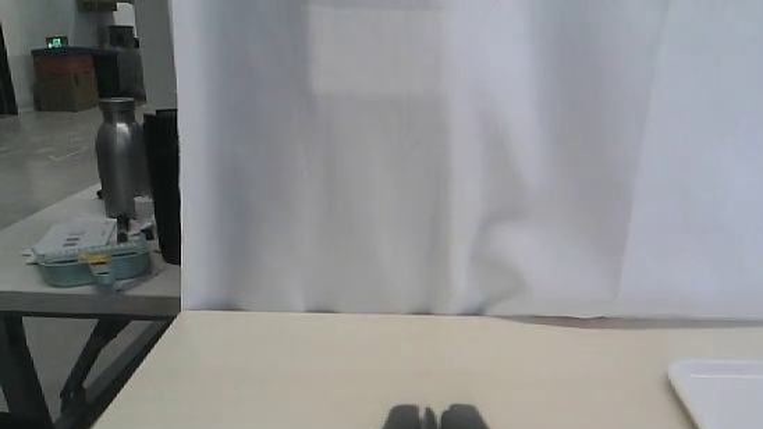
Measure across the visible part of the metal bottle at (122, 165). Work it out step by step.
Real size ≈ 17.8 cm
Edges: (114, 97), (128, 215)
Size in pixels = √((128 - 114)² + (215 - 97)²) = 119 px
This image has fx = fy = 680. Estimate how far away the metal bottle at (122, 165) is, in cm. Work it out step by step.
Depth = focal length × real size / size in pixels = 680 × 17.8 / 119 = 101.7 cm
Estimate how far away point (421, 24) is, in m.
0.600
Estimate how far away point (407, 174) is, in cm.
65.8
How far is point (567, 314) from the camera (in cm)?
71.6
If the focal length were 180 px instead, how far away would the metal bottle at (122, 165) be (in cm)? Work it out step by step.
Depth = focal length × real size / size in pixels = 180 × 17.8 / 119 = 26.9 cm
